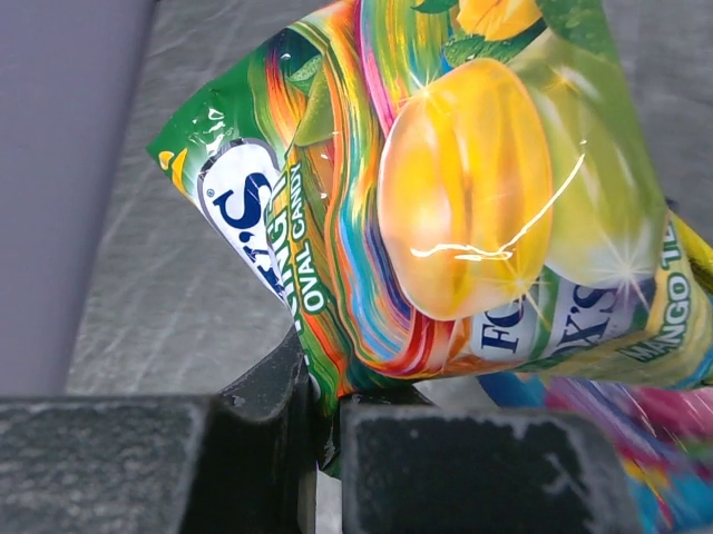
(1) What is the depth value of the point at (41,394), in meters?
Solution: About 0.451m from the camera.
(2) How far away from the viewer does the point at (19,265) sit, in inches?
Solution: That's 16.6in.
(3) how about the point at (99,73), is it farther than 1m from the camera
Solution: No.
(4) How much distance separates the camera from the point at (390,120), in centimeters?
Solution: Around 8.9cm.
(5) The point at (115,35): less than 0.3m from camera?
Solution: No.
